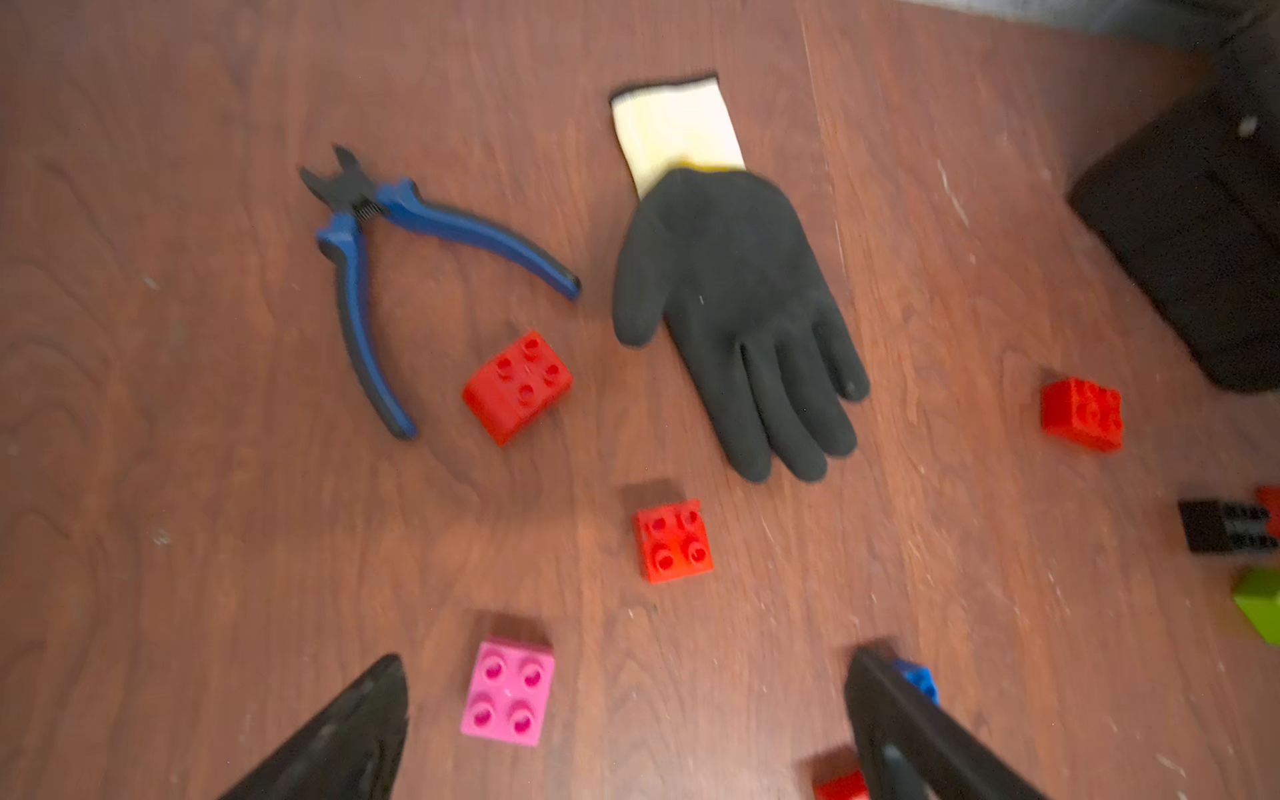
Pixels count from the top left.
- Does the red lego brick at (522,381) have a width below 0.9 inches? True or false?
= false
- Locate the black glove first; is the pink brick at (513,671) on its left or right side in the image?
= left
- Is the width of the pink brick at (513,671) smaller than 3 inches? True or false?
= true
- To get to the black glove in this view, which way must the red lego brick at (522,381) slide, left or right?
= right
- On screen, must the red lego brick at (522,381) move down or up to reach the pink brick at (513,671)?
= down
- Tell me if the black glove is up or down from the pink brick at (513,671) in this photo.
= up
